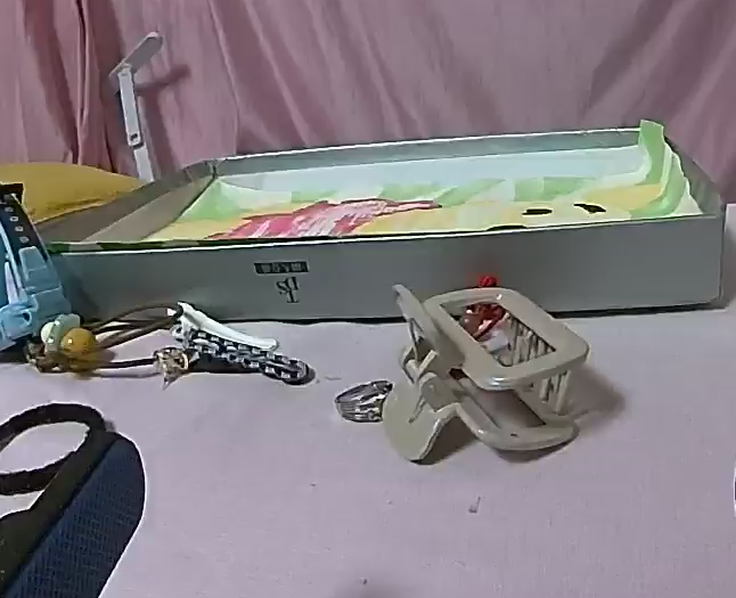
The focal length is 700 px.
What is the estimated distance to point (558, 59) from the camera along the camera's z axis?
3.970 ft

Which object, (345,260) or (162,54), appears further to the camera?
(162,54)

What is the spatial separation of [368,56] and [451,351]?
1229 mm

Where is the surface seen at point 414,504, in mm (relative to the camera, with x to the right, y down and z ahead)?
(12, 55, 184)

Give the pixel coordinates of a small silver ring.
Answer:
(358, 402)

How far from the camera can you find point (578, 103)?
48.46 inches

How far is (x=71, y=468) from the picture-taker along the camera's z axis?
3.86 inches

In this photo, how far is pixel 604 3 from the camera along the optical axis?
1136 mm

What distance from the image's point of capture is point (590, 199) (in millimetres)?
409

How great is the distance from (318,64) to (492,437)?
4.168 ft

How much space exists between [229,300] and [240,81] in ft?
4.005

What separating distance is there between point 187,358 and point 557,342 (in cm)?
15.2

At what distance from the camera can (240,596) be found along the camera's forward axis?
0.520 ft

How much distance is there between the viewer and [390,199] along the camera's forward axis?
0.475m

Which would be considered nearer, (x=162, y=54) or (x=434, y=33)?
(x=434, y=33)

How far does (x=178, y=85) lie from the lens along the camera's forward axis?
58.65 inches

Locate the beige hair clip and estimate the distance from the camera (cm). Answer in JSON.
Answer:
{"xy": [487, 388], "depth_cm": 18.4}

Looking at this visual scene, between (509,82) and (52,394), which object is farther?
(509,82)

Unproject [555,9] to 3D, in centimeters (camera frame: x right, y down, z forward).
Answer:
(33.7, -52.6, 117.0)
